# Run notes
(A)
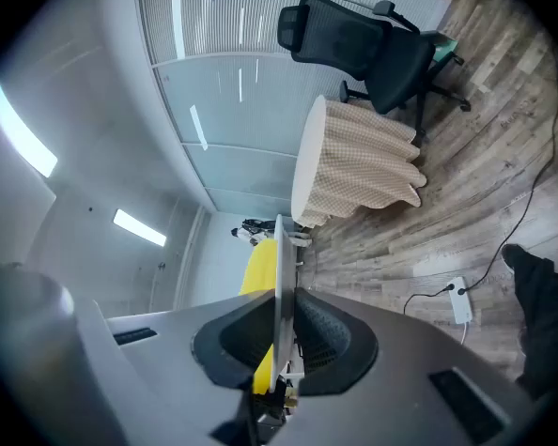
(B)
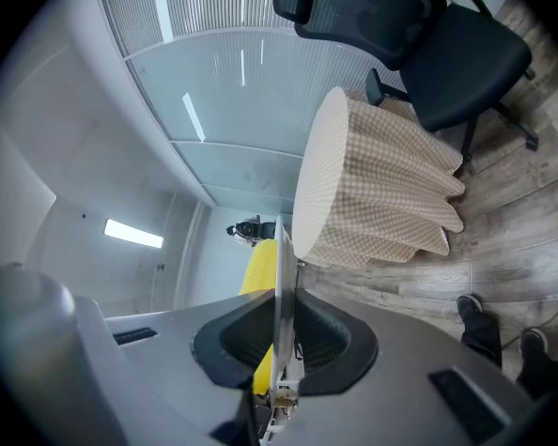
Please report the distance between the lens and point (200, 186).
2392 millimetres.

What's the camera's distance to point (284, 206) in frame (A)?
2942 millimetres.

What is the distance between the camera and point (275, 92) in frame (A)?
992 millimetres.

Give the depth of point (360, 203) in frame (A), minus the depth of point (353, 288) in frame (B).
-518 millimetres.

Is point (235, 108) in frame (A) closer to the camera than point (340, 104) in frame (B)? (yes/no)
No.

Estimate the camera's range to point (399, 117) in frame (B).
316 millimetres.

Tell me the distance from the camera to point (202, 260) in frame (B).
3186 millimetres.

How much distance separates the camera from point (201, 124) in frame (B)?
1127 millimetres.

